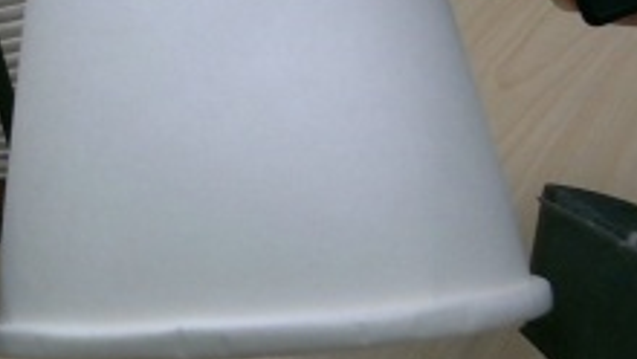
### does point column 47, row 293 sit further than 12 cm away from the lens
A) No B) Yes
A)

